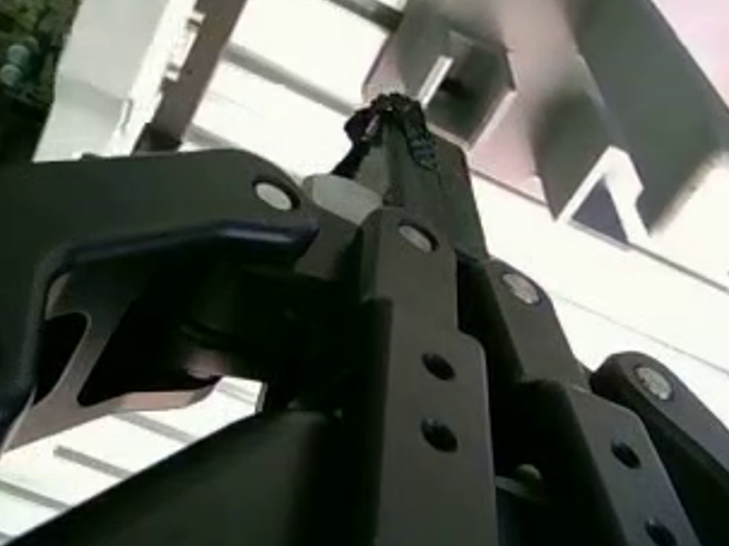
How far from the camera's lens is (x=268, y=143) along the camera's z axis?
0.388 metres

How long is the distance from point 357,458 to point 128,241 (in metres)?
0.033

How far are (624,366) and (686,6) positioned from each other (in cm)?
26.4

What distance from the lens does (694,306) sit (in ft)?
1.419

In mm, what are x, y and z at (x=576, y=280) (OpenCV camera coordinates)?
(93, 3, 425)

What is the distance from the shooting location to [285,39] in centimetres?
36.3

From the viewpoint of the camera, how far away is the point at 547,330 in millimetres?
123

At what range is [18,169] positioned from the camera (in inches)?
3.83

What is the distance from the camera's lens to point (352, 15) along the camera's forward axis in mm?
357

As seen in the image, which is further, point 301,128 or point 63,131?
point 301,128

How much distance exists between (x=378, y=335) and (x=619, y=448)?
1.09 inches

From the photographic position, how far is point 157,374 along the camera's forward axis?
11.1 centimetres

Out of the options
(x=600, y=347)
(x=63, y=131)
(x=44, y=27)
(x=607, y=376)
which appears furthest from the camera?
(x=600, y=347)

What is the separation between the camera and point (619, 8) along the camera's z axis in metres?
0.337

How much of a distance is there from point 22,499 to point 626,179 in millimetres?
344

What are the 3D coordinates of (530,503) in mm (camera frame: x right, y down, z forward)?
(16, 23, 96)

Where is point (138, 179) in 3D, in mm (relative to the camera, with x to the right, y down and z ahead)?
(-25, -10, 105)

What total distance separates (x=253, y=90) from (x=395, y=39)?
6.0cm

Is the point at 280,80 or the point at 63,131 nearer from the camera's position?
the point at 63,131

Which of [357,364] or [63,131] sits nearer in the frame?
[357,364]

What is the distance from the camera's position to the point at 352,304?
0.354 feet

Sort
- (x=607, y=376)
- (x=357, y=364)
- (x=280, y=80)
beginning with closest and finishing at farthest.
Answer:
(x=357, y=364) → (x=607, y=376) → (x=280, y=80)

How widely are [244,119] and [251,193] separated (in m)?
0.277
